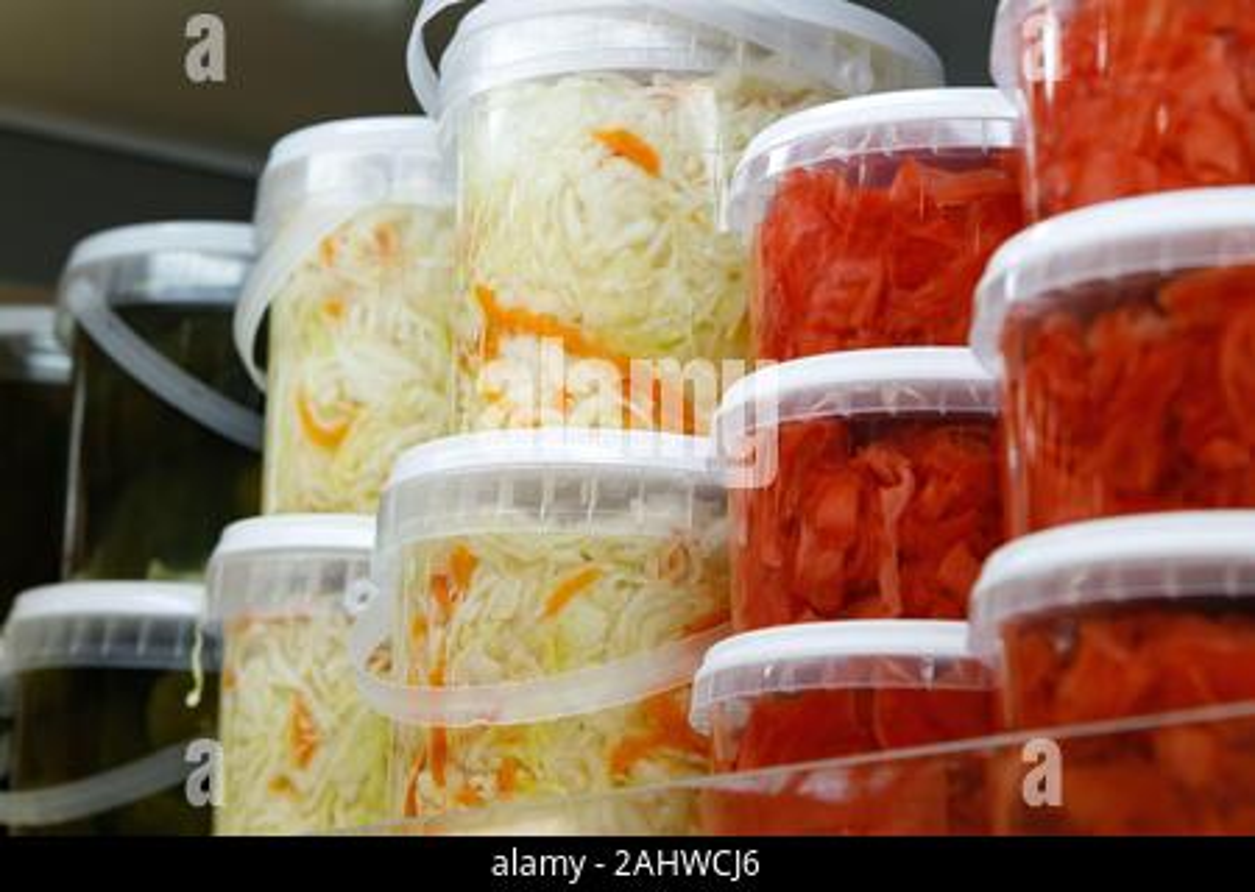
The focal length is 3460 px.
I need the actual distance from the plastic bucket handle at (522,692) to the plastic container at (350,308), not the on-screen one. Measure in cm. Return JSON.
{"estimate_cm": 26.4}
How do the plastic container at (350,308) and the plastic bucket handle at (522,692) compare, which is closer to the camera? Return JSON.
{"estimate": "plastic bucket handle"}
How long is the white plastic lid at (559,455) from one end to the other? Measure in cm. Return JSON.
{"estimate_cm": 11.0}
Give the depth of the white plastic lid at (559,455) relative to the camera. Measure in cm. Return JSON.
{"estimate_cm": 121.3}
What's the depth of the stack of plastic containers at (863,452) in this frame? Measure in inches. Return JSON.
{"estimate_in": 43.1}
